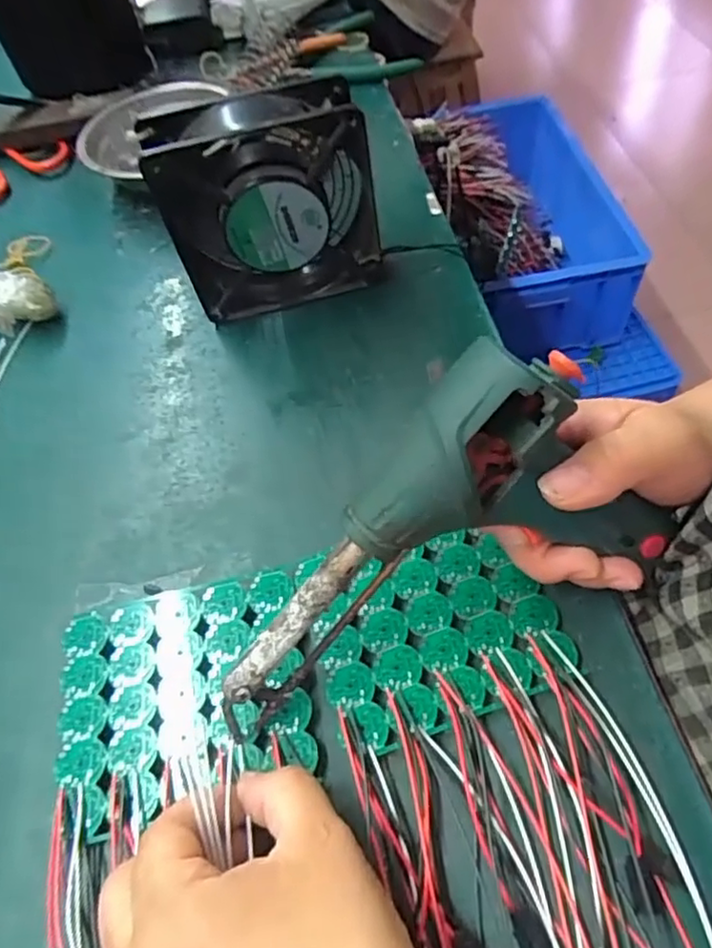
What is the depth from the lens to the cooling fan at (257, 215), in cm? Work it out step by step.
Edge pixels: (151, 196), (368, 143)
True span across the line of sight ≈ 13.5 cm
Apparent span = √((368 − 151)² + (196 − 143)²) = 223 px
Focal length ≈ 620 px
Distance = focal length × true span / apparent span = 620 × 13.5 / 223 = 37.5 cm
